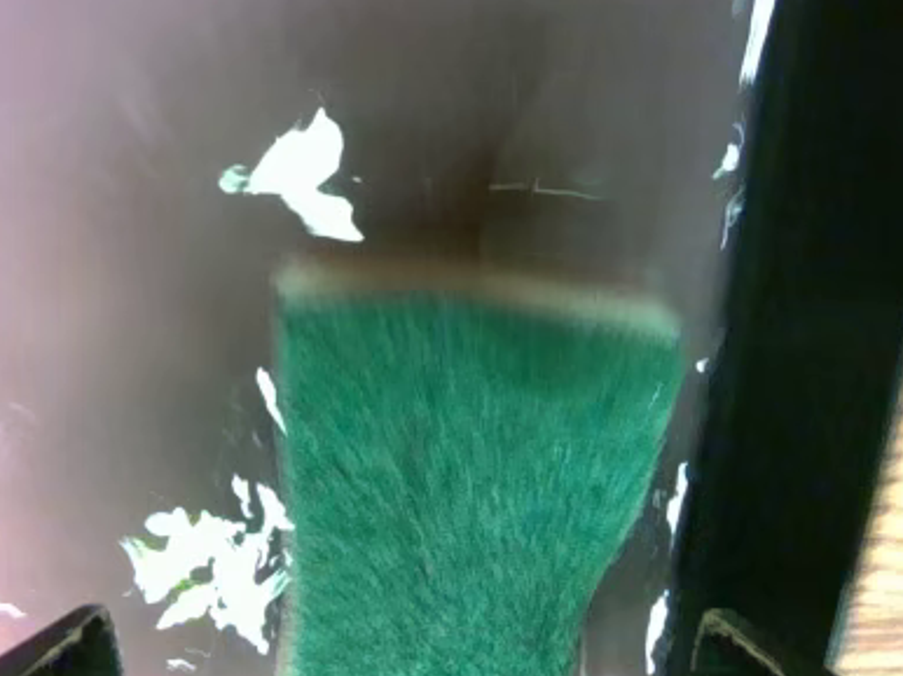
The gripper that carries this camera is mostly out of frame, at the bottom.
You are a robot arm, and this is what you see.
The rough green sponge located at 480,384 - up or down from the gripper axis in the wrist image?
Answer: up
How much farther forward along the approach axis is the rough green sponge located at 480,384 than the fingertips in centimeters?
Answer: 2.0
If you want to line up with the rough green sponge located at 480,384, is it a left or a right move?
Answer: right
